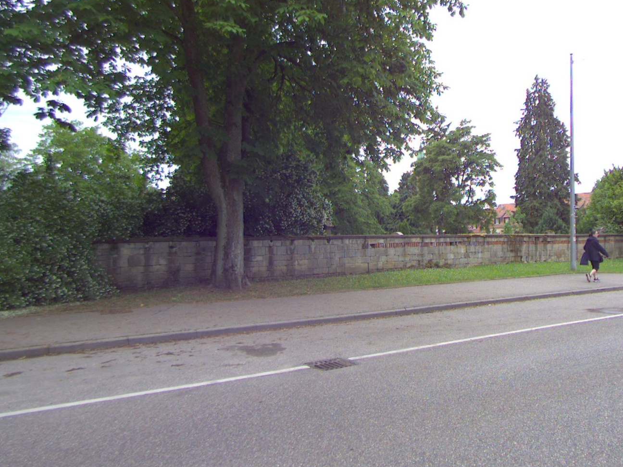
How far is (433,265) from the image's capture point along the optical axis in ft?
55.8

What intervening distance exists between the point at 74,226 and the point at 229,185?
364 cm

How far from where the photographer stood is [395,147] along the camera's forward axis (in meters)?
14.0

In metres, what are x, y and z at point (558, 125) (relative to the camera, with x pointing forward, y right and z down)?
(52.92, 29.14, -12.25)

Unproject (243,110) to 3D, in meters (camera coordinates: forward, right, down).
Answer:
(12.36, -1.72, -3.07)

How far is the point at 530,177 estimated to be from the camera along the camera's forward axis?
5265cm

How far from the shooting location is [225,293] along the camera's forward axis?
37.0 ft

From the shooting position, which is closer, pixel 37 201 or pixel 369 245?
pixel 37 201

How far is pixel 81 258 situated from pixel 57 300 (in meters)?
1.23

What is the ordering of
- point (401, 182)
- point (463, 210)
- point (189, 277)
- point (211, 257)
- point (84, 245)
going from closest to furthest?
1. point (84, 245)
2. point (211, 257)
3. point (189, 277)
4. point (463, 210)
5. point (401, 182)

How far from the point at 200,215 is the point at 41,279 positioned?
5320 mm

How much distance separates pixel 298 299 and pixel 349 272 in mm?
5000

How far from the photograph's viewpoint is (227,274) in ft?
41.0

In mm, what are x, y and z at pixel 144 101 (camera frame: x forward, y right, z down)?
(16581, -5622, -4332)

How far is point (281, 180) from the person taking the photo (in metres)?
15.5

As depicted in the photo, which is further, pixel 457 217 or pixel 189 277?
pixel 457 217

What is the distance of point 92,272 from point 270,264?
5.08m

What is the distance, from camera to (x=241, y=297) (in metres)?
11.0

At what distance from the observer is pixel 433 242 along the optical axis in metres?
18.4

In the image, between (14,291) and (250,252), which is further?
(250,252)

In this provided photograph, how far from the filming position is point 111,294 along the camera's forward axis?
1142 centimetres

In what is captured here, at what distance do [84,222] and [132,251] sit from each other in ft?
4.58

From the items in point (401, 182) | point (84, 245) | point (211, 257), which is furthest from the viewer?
point (401, 182)
